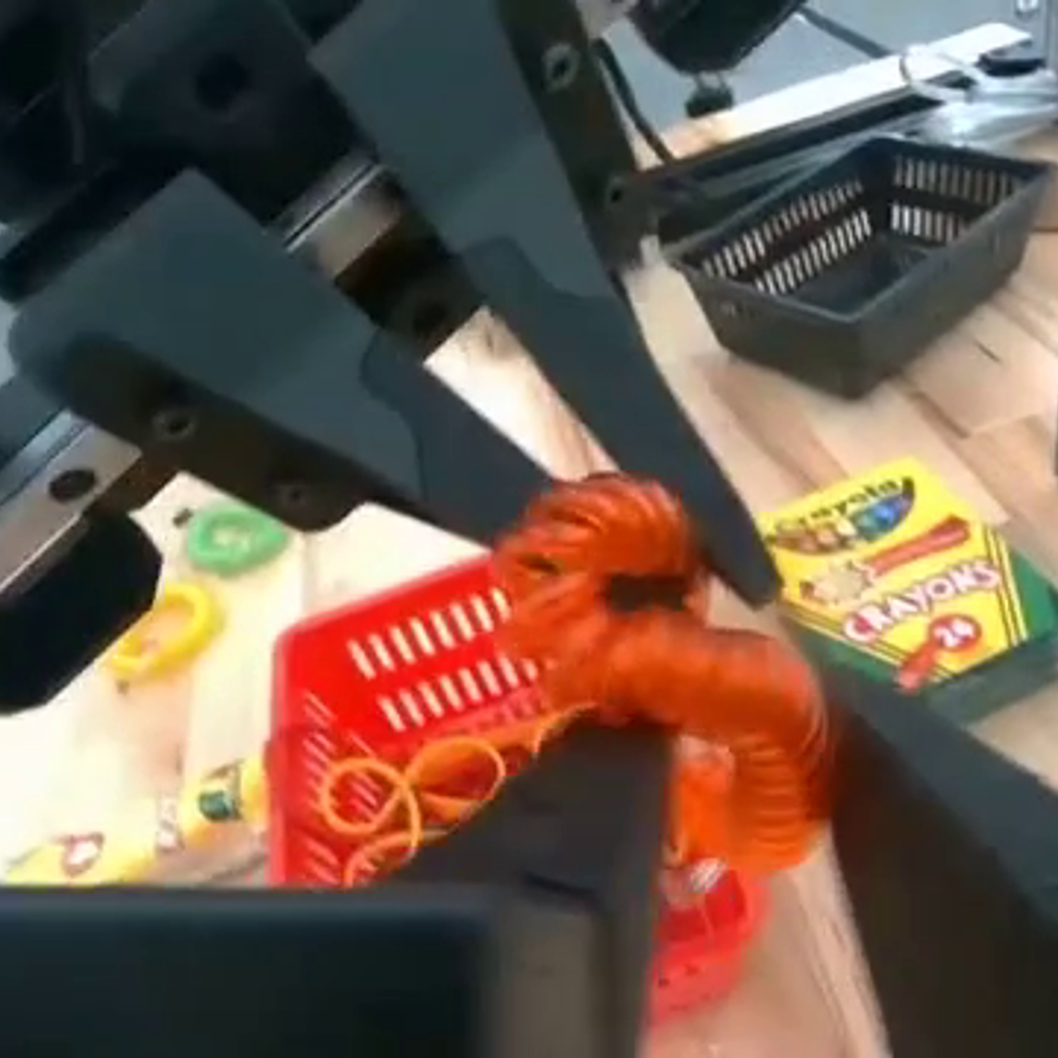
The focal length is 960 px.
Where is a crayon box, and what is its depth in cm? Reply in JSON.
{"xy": [921, 603], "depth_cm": 30.2}
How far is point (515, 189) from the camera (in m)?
0.108
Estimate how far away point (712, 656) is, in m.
0.087
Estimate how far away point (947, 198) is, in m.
0.492
